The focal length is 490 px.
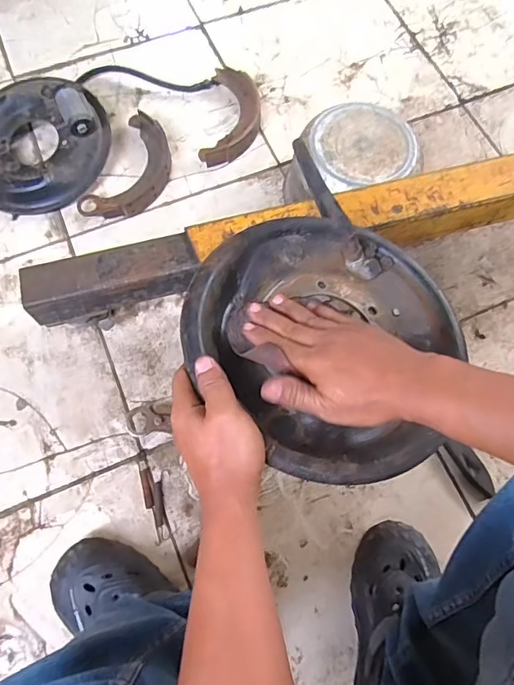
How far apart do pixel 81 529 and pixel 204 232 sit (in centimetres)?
44.7

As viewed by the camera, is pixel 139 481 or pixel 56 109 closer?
pixel 139 481

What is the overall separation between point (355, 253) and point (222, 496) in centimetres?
27.2

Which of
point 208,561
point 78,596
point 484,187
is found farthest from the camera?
point 484,187

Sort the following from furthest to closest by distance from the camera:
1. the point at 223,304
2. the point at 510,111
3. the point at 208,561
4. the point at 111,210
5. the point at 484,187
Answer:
the point at 510,111 > the point at 111,210 > the point at 484,187 > the point at 223,304 > the point at 208,561

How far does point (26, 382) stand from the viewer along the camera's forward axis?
0.758 meters

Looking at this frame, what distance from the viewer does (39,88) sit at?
0.870 meters

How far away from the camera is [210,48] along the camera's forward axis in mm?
998

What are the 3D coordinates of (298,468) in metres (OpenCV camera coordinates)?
(0.033, 0.101, 0.391)

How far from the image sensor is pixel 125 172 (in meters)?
0.902

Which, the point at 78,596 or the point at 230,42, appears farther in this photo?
the point at 230,42

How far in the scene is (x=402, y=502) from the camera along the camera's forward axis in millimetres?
703

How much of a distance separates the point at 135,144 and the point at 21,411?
1.713ft

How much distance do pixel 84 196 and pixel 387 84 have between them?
2.074 feet

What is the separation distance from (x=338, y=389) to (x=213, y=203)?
57.9 centimetres

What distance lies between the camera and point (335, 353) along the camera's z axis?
15.28 inches

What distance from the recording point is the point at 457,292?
2.731 feet

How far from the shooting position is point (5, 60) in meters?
0.971

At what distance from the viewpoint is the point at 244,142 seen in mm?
893

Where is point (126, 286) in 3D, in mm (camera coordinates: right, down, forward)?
(-172, -74, 647)

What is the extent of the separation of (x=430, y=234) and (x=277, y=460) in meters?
0.495

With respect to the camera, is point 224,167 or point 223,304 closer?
point 223,304

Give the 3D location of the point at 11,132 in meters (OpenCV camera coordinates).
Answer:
(-0.445, -0.382, 0.887)
